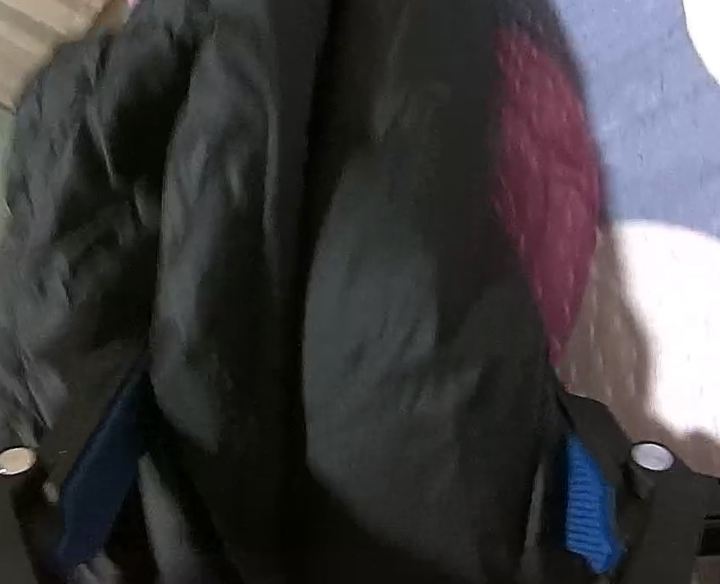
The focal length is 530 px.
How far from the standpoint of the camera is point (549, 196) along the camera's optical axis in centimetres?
11.6

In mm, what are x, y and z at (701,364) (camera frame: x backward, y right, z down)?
(-88, 68, 17)

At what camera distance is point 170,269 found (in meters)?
0.097

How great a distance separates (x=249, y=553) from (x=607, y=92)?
0.454 ft

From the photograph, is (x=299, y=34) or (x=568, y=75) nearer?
(x=299, y=34)

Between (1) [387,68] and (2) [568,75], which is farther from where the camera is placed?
(2) [568,75]

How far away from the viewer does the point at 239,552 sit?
0.304 ft

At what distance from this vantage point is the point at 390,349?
0.293 feet

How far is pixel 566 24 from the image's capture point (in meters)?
0.135

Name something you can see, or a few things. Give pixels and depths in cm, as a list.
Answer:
- jacket (328, 191): 9.9 cm

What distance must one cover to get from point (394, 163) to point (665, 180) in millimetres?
65

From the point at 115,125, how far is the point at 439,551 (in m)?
0.127

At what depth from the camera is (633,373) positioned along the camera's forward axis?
9.9 centimetres

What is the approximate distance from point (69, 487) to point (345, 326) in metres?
0.055

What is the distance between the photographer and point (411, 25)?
0.336 feet

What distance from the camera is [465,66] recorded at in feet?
0.346

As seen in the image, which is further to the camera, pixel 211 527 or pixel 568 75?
pixel 568 75

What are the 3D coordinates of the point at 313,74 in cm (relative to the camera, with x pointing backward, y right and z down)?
(-10.3, -1.0, -4.5)
